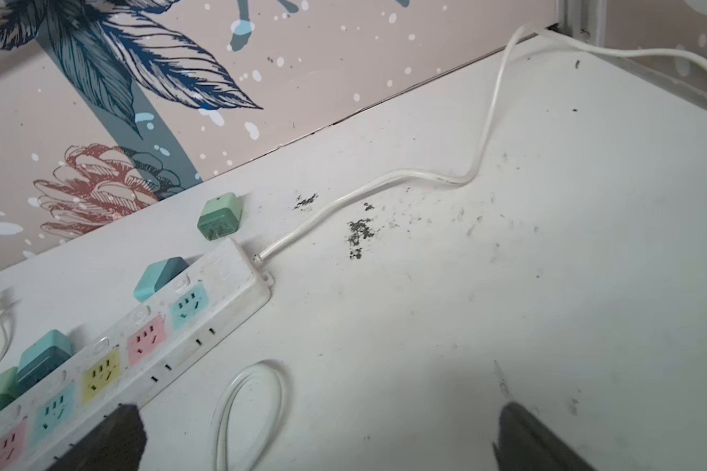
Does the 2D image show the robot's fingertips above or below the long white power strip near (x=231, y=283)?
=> In the 2D image, the robot's fingertips are below the long white power strip near (x=231, y=283).
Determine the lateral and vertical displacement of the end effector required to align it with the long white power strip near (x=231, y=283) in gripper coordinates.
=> The alignment correction needed for the long white power strip near (x=231, y=283) in the end effector's frame is 7.2 centimeters left and 9.9 centimeters down.
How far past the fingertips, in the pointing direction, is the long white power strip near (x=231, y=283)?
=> Along the gripper's pointing direction, the long white power strip near (x=231, y=283) lies ahead of the fingertips by 18.9 centimeters.
